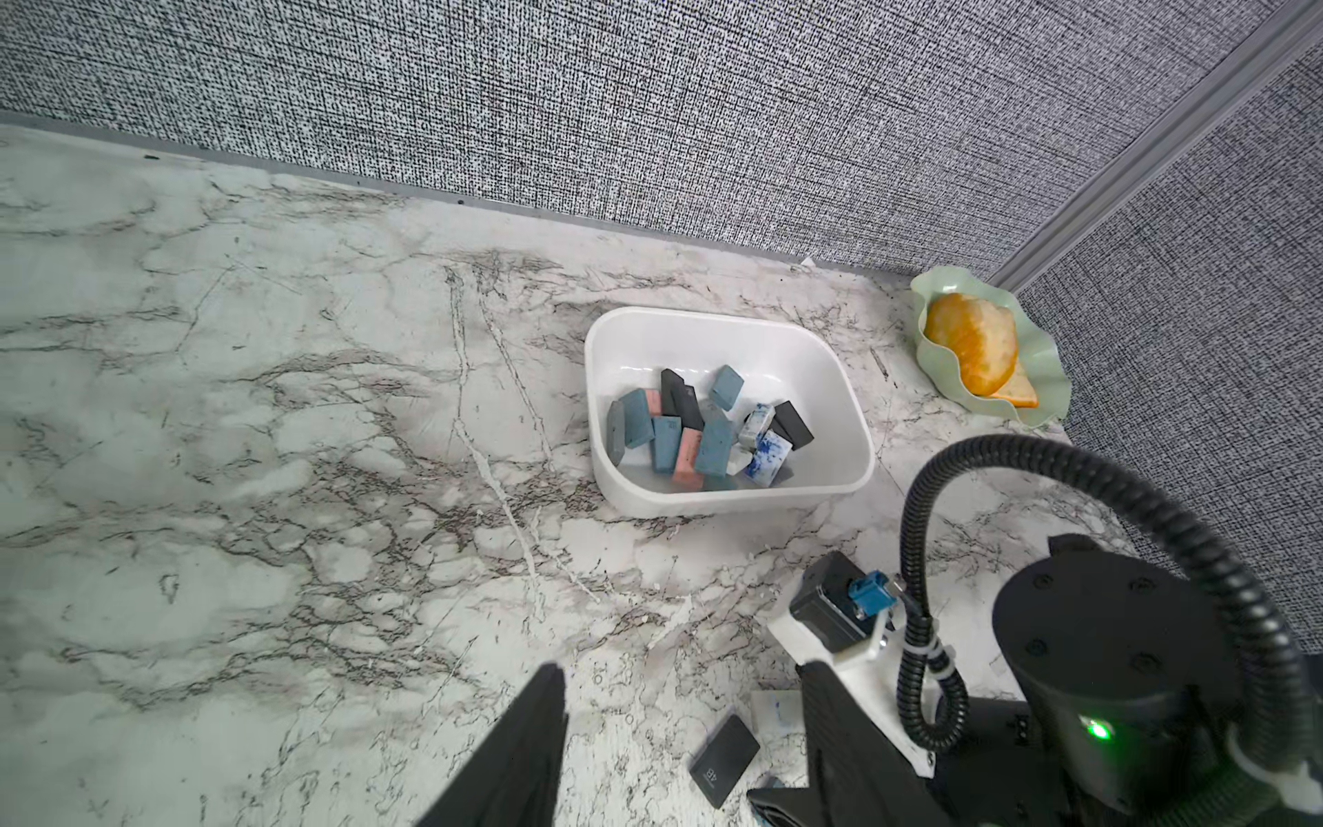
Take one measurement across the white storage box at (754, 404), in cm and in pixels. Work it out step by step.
True size ≈ 23.8 cm
Edge pixels: (589, 416), (855, 397)
Apparent size = √((855 - 589)² + (416 - 397)²) = 267 px
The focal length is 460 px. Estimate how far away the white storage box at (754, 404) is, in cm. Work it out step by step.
Depth = focal length × true size / apparent size = 460 × 23.8 / 267 = 41.0 cm
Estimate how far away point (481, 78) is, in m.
0.417
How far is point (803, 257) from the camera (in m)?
0.606
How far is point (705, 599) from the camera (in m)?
0.347
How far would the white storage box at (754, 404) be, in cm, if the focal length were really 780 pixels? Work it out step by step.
Depth = focal length × true size / apparent size = 780 × 23.8 / 267 = 69.5 cm
